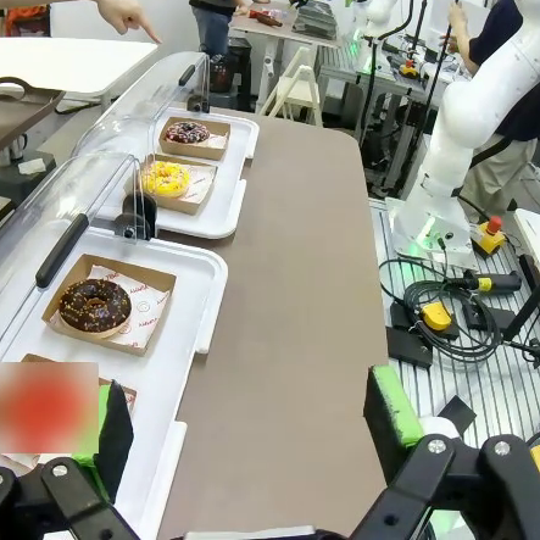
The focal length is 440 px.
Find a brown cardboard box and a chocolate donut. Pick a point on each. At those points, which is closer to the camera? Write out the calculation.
Brown cardboard box: pixel (168, 204), depth ~ 73.7 cm
Chocolate donut: pixel (95, 307), depth ~ 54.2 cm
Compare the depths: 54.2 < 73.7
Closer to the camera: chocolate donut
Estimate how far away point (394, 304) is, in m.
0.829
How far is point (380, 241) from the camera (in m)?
1.001
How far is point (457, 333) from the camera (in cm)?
78.1
